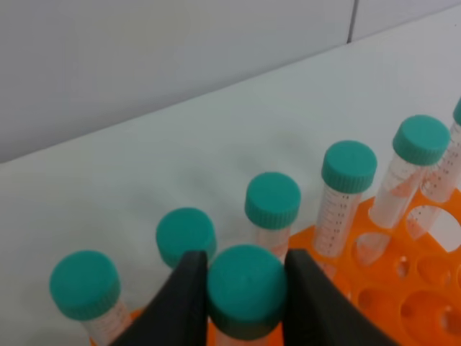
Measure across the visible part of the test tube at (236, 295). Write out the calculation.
Real span: about 1.8 cm
Edge pixels: (208, 295), (286, 295)
Span in pixels = 286 - 208 = 78 px
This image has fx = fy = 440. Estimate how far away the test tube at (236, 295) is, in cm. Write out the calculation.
Distance = focal length * real span / span in pixels = 440 * 1.8 / 78 = 10.2 cm
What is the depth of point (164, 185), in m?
0.37
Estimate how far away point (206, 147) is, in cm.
39.6
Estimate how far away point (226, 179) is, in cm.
37.1
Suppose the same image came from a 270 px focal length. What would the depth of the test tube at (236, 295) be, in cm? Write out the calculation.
Distance = focal length * real span / span in pixels = 270 * 1.8 / 78 = 6.2 cm
